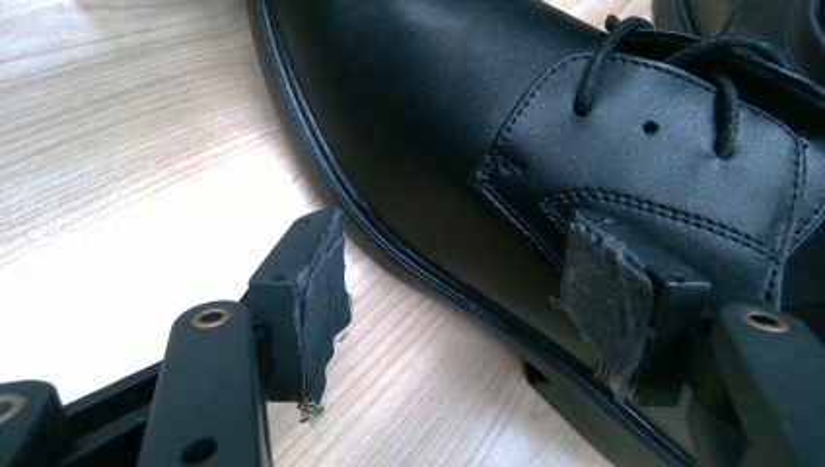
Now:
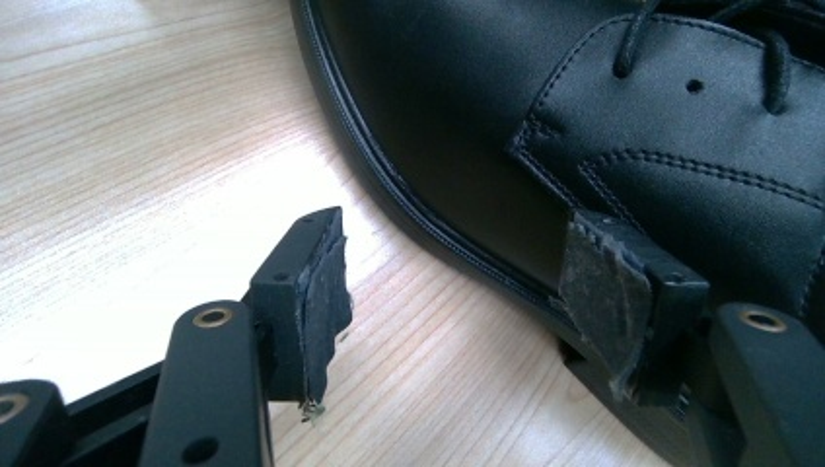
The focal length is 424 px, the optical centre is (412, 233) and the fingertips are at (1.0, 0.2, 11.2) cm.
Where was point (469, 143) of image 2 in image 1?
[433, 174]
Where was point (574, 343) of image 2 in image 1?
[538, 363]
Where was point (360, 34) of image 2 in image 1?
[322, 57]
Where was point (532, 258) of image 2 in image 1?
[495, 286]
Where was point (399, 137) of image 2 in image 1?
[363, 163]
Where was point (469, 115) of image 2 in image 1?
[433, 147]
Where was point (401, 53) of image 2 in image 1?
[364, 80]
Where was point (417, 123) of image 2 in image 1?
[380, 151]
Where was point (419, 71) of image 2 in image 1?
[382, 99]
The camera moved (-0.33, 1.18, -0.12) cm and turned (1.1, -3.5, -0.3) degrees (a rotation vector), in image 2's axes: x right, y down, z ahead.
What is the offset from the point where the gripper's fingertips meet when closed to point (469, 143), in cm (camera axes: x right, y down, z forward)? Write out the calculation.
In image 1: (433, 174)
Lens distortion: small
With the camera's turn undone = (433, 174) rotated by (-1.1, 3.5, 0.3) degrees = (459, 182)
Disparity in y = 182 - 143 = 39 px
Pixels from centre = 182 - 233 = -51 px
Depth = (focal length · move down - pixels from centre · move ahead) / disparity = (424 · 1.18 - (-51) · (-0.12)) / 39 = (500.32 - 6.12) / 39 = 494.2 / 39 = 12.7 cm
Right of the camera = (x - centre x) · depth / focal length = (469 - 412) · 12.7 / 424 = 1.7 cm
Down from the camera = (y - centre y) · depth / focal length = (143 - 233) · 12.7 / 424 = -2.7 cm
Offset = (right, down, depth) - fingertips = (1.7, -2.7, 12.7) - (1.0, 0.2, 11.2) = (0.7, -2.9, 1.5) cm
Between the fingers? no
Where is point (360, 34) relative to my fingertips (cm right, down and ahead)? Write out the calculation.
In image 1: (322, 57)
Lens distortion: small
With the camera's turn undone = (322, 57) rotated by (-1.1, 3.5, 0.3) degrees = (350, 68)
Disparity in y = 68 - 34 = 34 px
Pixels from centre = 68 - 233 = -165 px
Depth = (focal length · move down - pixels from centre · move ahead) / disparity = (424 · 1.18 - (-165) · (-0.12)) / 34 = (500.32 - 19.8) / 34 = 480.52 / 34 = 14.1 cm
Right of the camera = (x - centre x) · depth / focal length = (360 - 412) · 14.1 / 424 = -1.7 cm
Down from the camera = (y - centre y) · depth / focal length = (34 - 233) · 14.1 / 424 = -6.6 cm
Offset = (right, down, depth) - fingertips = (-1.7, -6.6, 14.1) - (1.0, 0.2, 11.2) = (-2.7, -6.8, 2.9) cm
Between the fingers? no
